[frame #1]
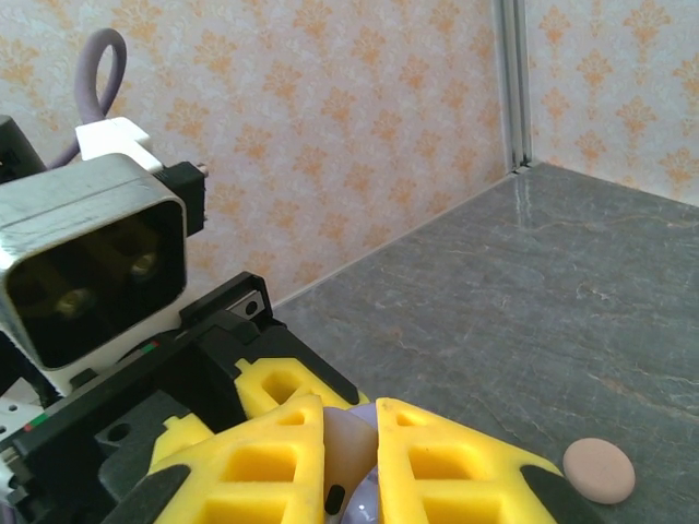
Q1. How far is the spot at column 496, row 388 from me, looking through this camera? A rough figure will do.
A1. Approx. 17 inches

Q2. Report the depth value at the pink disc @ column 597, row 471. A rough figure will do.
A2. Approx. 13 inches

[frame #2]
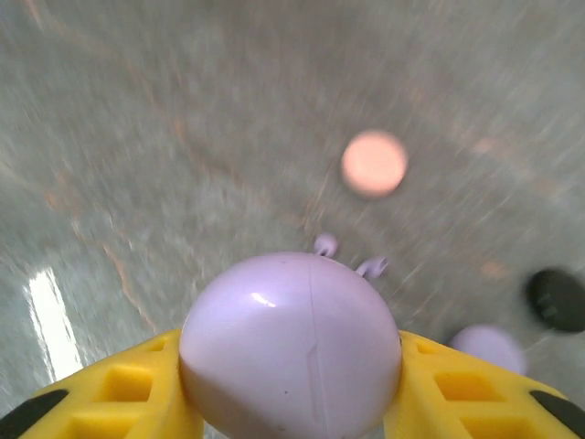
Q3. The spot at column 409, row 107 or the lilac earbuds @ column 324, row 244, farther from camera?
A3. The spot at column 409, row 107

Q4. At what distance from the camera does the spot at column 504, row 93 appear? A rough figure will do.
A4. Approx. 13 inches

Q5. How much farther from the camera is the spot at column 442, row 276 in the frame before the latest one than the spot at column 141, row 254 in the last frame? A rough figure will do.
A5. 14 inches

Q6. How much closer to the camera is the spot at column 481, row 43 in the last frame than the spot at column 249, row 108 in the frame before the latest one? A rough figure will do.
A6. 9 inches

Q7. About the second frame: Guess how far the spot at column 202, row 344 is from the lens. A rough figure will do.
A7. Approx. 3 inches

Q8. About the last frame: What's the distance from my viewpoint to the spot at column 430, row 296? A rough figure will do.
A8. Approx. 10 inches

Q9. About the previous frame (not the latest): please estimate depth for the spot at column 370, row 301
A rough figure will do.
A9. Approx. 24 inches

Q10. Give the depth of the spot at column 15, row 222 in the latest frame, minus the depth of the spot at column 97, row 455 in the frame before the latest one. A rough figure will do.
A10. 4 inches

